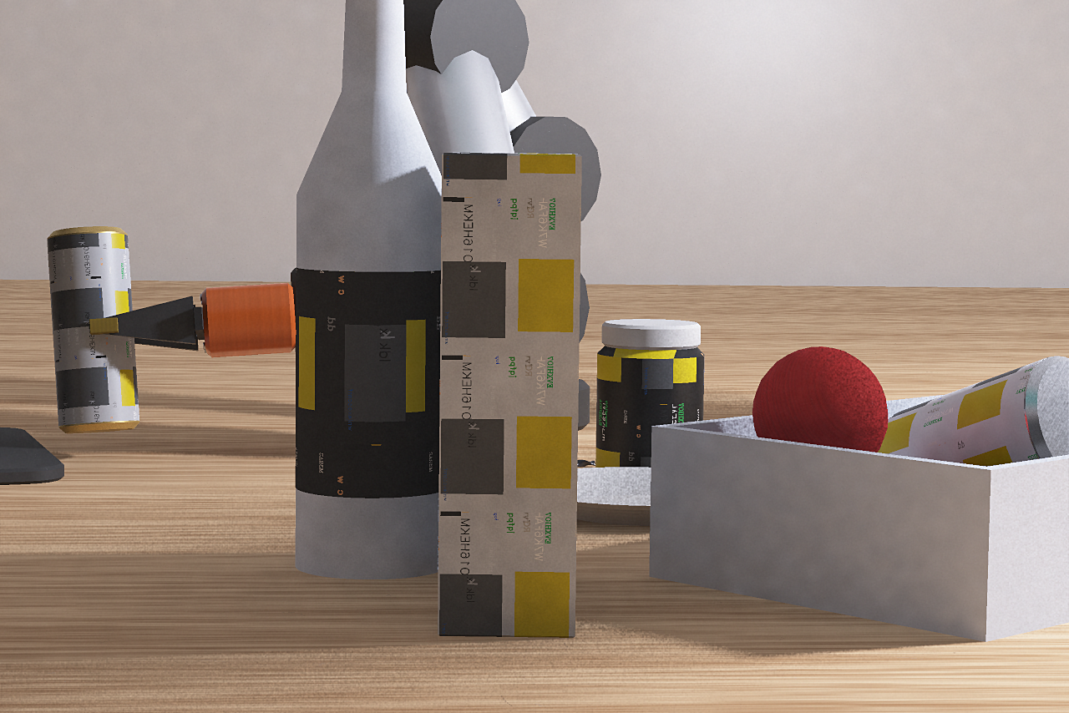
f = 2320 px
How distant is the box at 509,394 from the jar at 645,386 (metres)?
0.45 meters
How distant is the spot at pixel 473,553 from the can at 83,355 (metres)?
0.59 meters
How distant is the spot at pixel 1054,407 from the spot at pixel 181,118 (metres)?
2.57 meters
How distant is the spot at pixel 902,472 from the spot at pixel 69,193 (metres)?
2.70 meters
How distant is the spot at pixel 666,27 from the spot at pixel 521,66 (metres)?
1.96 meters
what depth is the jar at 645,386 at
In metres, please.
1.44 meters
